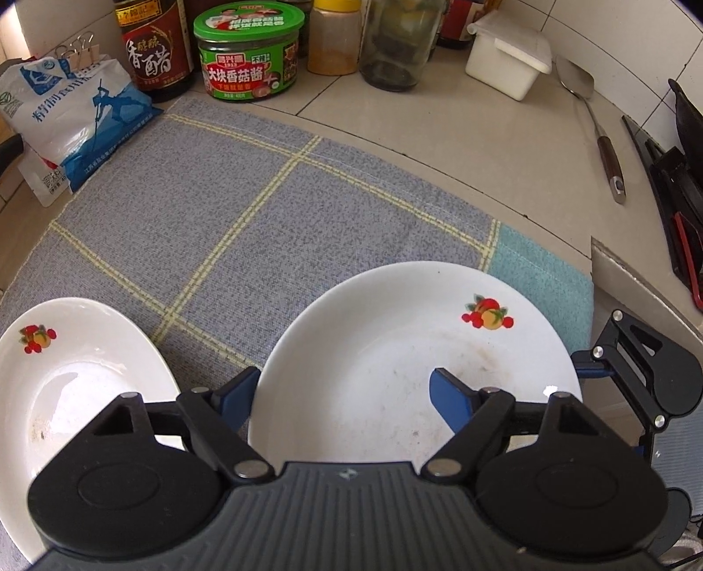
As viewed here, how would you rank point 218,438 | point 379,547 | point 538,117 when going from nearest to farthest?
point 379,547 < point 218,438 < point 538,117

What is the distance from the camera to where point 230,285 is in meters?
0.185

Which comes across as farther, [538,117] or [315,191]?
[538,117]

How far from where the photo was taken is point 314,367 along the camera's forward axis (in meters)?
0.156

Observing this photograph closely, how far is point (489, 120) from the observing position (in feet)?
0.979

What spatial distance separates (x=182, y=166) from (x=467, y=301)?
0.226m

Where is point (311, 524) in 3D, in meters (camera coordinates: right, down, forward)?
(-0.006, 0.037, 0.043)

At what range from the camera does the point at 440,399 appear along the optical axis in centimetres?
13.4

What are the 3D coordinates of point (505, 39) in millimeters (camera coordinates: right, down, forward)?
(186, -304, 268)

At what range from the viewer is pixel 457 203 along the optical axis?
0.232 metres

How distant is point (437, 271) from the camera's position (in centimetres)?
16.9

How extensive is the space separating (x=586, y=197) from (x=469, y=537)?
366 millimetres

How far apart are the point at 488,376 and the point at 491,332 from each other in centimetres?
2.6

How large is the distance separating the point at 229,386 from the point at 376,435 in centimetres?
8.1

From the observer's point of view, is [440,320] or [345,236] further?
[345,236]

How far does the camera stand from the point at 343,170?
23.0 cm

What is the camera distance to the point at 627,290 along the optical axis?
27.2cm

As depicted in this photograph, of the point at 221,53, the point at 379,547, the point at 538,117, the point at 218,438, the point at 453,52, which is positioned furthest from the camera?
the point at 453,52

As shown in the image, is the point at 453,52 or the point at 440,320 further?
the point at 453,52

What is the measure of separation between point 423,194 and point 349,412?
161 millimetres

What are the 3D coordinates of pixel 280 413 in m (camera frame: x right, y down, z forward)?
(-0.031, 0.053, 0.140)

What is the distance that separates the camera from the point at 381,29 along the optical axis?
232mm

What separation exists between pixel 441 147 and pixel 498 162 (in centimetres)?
5.8
